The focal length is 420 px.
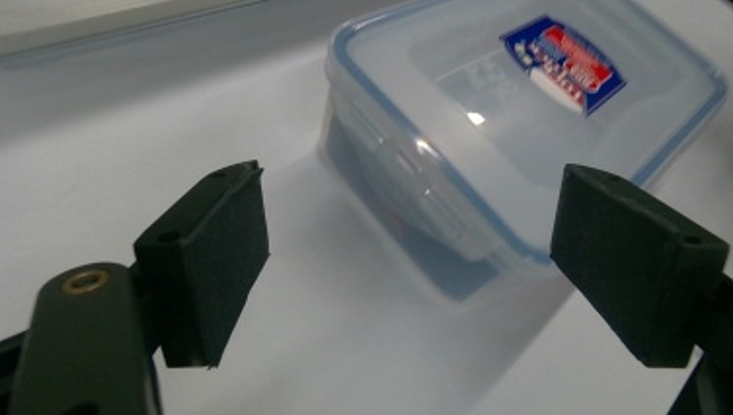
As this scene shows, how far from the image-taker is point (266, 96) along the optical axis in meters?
0.225

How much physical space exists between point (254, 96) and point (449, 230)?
133 mm

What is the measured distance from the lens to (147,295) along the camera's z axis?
0.074 meters

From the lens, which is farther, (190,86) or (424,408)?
(190,86)

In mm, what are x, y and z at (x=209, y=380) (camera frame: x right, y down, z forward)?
(-56, 62, 154)

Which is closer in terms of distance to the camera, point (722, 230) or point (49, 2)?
point (49, 2)

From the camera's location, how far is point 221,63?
0.749 feet

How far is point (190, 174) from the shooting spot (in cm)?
19.2

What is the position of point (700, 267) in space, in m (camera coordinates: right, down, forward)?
(0.059, 0.011, 0.072)

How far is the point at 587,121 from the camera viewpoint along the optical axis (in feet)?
0.545

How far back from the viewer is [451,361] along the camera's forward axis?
17.9cm

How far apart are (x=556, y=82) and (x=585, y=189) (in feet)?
0.318

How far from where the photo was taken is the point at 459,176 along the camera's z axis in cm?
14.0

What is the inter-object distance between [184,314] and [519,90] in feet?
0.471

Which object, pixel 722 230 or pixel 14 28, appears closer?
pixel 14 28

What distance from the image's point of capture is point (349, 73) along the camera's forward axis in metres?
0.151

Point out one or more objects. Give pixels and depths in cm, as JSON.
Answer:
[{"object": "box", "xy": [515, 92], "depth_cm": 16.3}]

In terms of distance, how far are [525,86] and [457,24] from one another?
39 mm
